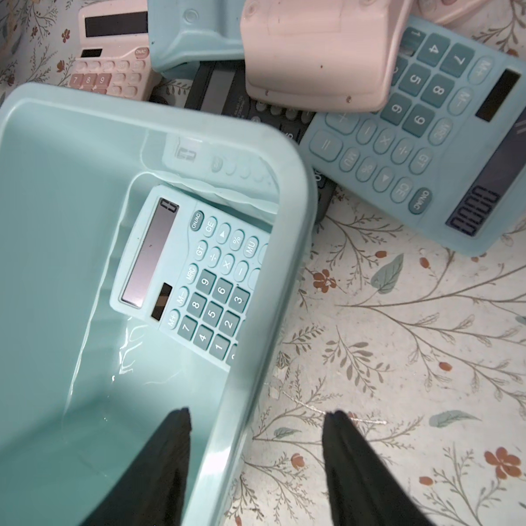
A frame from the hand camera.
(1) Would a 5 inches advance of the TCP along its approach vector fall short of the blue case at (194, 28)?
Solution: Yep.
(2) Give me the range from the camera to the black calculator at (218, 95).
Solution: 10.6 inches.
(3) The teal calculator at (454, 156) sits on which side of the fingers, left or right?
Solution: Right.
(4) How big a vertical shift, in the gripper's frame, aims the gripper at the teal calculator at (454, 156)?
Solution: Up by 2.2 inches.
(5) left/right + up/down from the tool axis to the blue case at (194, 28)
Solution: Left by 2.1 inches and up by 5.3 inches.
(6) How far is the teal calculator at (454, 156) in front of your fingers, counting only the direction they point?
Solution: 5.8 inches.
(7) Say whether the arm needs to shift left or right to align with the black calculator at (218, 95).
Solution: Left.
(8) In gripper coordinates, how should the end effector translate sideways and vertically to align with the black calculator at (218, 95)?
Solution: Left by 1.6 inches and up by 3.6 inches.
